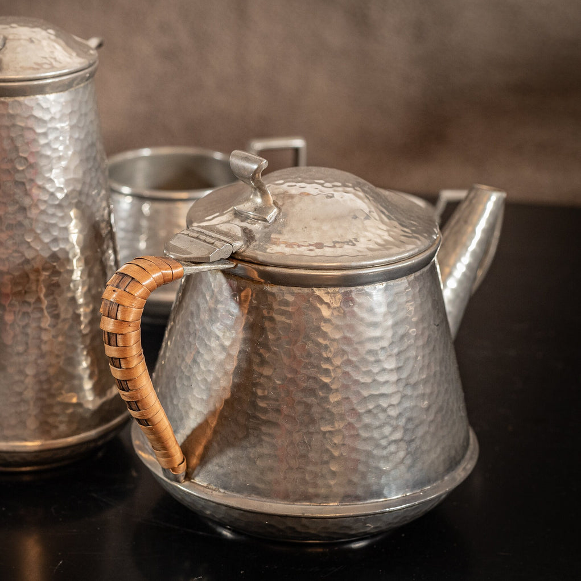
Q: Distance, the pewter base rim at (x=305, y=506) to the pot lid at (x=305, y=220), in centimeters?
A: about 11.2 centimeters
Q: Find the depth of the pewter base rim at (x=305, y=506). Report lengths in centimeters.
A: about 50.1 centimeters
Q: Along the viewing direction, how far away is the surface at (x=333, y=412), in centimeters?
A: about 49.7 centimeters
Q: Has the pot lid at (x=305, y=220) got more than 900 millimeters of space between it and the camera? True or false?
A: false
